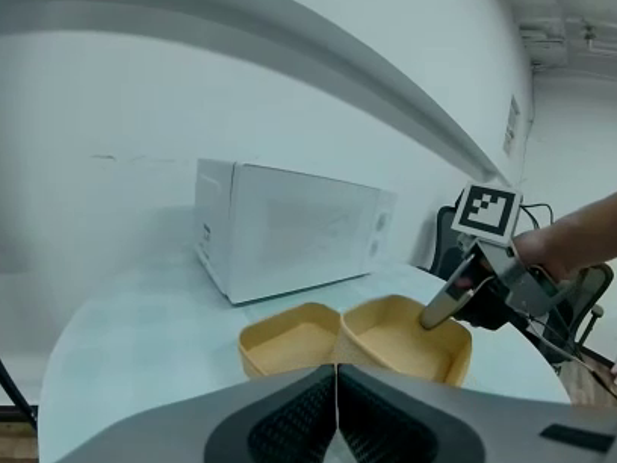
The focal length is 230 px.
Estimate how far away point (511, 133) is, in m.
1.77
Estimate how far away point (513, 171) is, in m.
2.09
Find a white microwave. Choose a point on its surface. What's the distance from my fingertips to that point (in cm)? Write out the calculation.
Where the fingertips would meet: at (345, 358), depth ~ 11.0 cm
White microwave: at (272, 232), depth ~ 39.1 cm
Ahead = object depth - fingertip depth = 39.1 - 11.0 = 28.1 cm
Right of the fingertips ~ -10.8 cm
Down from the fingertips ~ -9.1 cm
Total distance = sqrt(ahead**2 + right**2 + down**2) = sqrt(28.1**2 + (-10.8)**2 + (-9.1)**2) = 31.4 cm
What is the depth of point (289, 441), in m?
0.07
